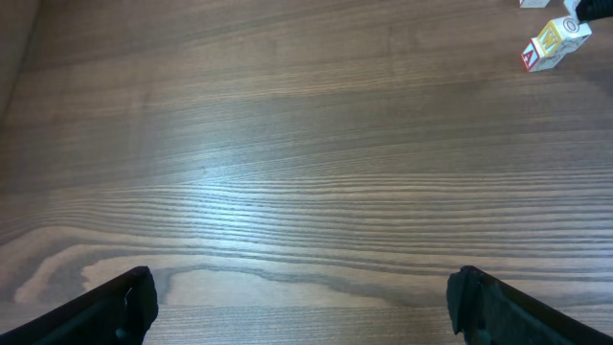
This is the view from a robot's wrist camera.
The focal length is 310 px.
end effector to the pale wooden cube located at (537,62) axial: 32.0 centimeters
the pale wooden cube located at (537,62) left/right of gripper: right
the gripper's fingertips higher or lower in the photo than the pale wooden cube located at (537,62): lower
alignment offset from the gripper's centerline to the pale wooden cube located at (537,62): right 27.6 centimeters / up 2.9 centimeters
